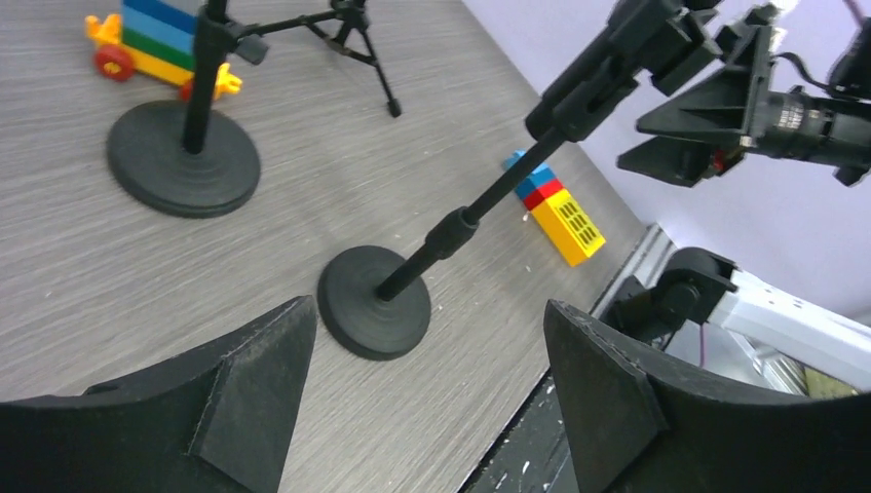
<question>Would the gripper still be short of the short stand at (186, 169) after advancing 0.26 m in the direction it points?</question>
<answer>no</answer>
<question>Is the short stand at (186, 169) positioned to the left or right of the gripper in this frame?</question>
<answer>left</answer>
